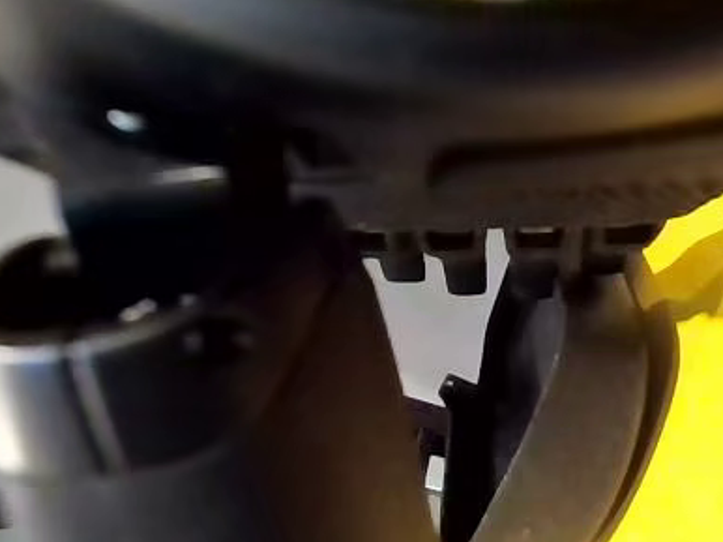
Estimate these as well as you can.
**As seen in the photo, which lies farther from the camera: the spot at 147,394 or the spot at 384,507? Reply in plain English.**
Looks like the spot at 384,507.

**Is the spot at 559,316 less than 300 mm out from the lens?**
Yes

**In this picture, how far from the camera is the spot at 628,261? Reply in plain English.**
It's 163 mm away.

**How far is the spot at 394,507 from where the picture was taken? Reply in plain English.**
67 mm, roughly.

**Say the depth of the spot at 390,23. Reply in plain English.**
The spot at 390,23 sits about 56 mm away.

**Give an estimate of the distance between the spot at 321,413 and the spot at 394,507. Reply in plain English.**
roughly 20 mm

